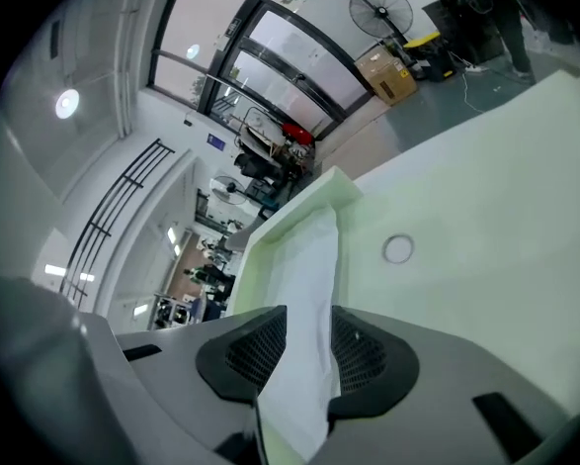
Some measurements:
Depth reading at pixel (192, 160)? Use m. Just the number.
3.31
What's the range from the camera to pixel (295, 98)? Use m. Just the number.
2.22
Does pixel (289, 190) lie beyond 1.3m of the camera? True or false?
True.
